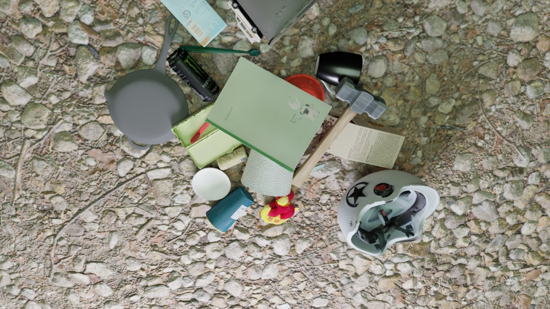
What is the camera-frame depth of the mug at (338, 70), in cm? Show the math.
Opposite edges: (314, 72), (361, 72)
Actual span across the line of sight: about 11.5 cm
Apparent span = 361 - 314 = 47 px
Focal length: about 390 px
Distance from the camera = focal length * actual span / apparent span = 390 * 11.5 / 47 = 95.4 cm
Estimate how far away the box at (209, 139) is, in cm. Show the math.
Opposite edges: (192, 114), (220, 156)
Actual span across the line of sight: about 13.0 cm
Apparent span = sqrt((220 - 192)^2 + (156 - 114)^2) = 50 px
Distance from the camera = focal length * actual span / apparent span = 390 * 13.0 / 50 = 101.4 cm
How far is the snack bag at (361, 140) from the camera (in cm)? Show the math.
Opposite edges: (338, 136), (400, 150)
Actual span across the line of sight: about 16.8 cm
Apparent span = sqrt((400 - 338)^2 + (150 - 136)^2) = 64 px
Distance from the camera = focal length * actual span / apparent span = 390 * 16.8 / 64 = 102.4 cm
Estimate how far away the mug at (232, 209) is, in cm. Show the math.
Opposite edges: (212, 225), (250, 193)
Actual span across the line of sight: about 13.6 cm
Apparent span = sqrt((250 - 212)^2 + (225 - 193)^2) = 50 px
Distance from the camera = focal length * actual span / apparent span = 390 * 13.6 / 50 = 106.1 cm
